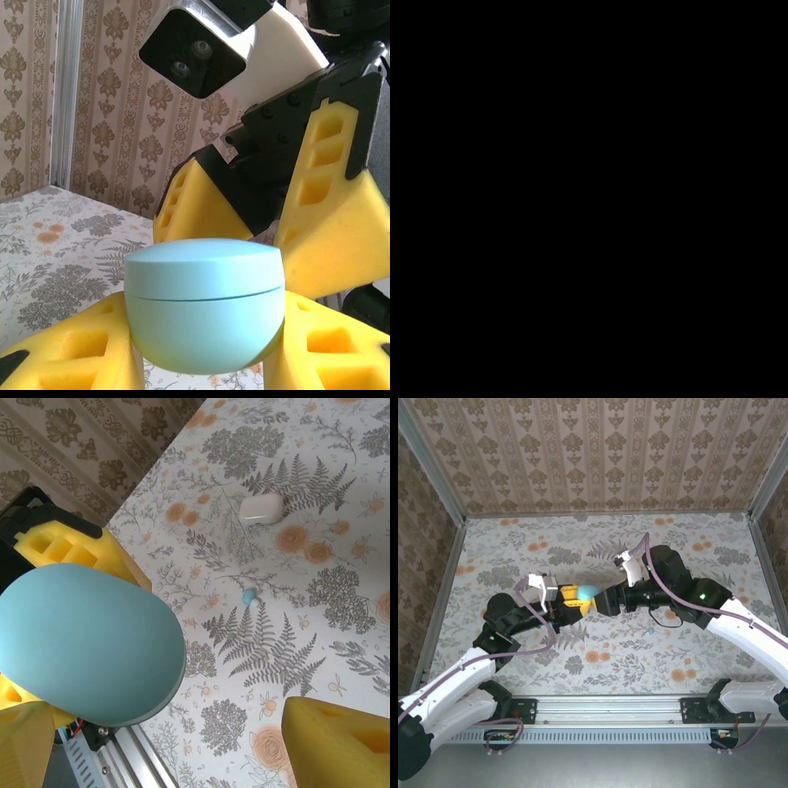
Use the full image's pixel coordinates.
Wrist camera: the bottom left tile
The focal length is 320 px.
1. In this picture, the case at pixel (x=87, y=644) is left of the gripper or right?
Left
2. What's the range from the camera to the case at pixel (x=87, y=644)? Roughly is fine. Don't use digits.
Eight centimetres
